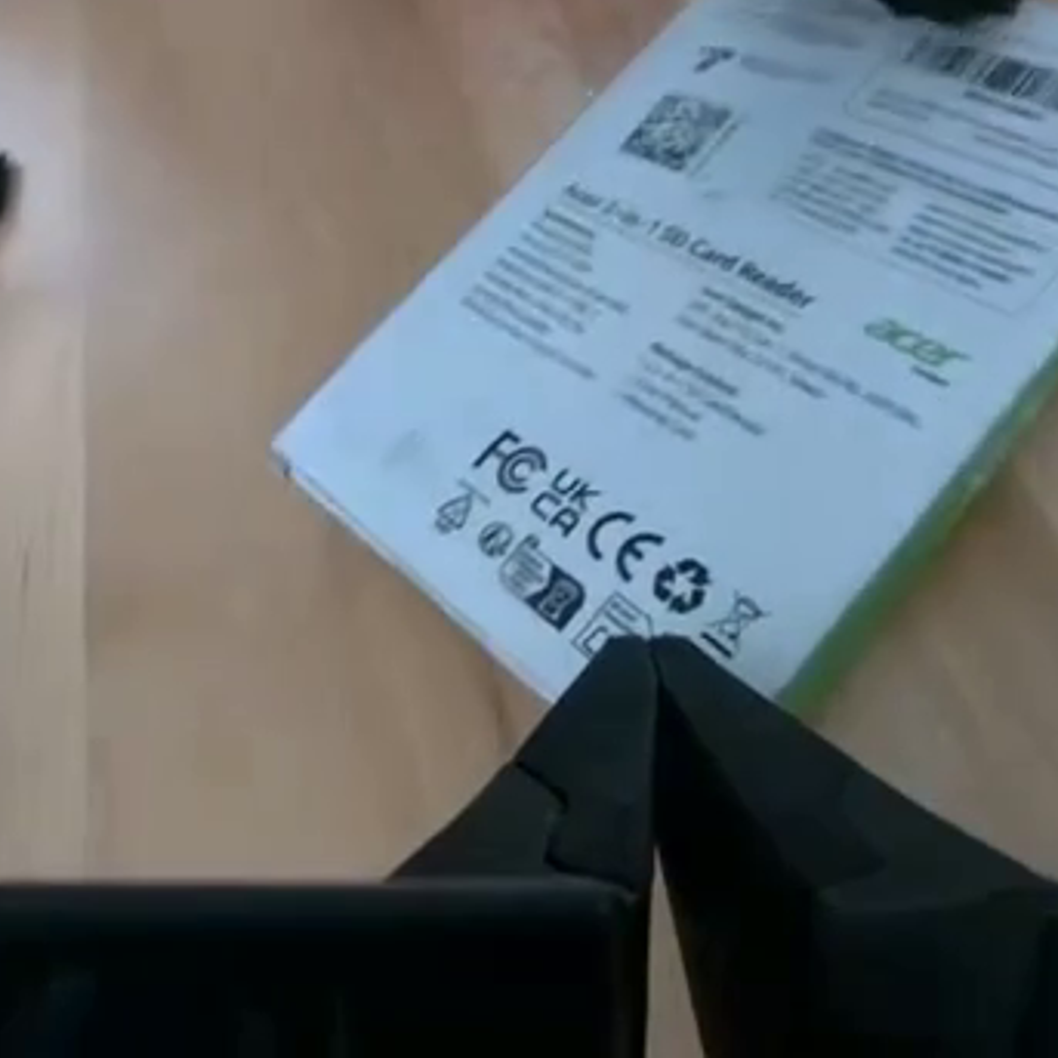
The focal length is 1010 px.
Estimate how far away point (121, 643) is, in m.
0.14
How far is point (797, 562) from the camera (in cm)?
11.2
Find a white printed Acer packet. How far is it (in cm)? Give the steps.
Position in the image: (661, 427)
Edges: (482, 640), (1037, 7)
Size in pixels = sqrt((1037 - 482)^2 + (640 - 7)^2) = 842 px
Real size ≈ 11.1 cm
Depth = focal length * real size / size in pixels = 1010 * 11.1 / 842 = 13.3 cm
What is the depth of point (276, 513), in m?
0.15
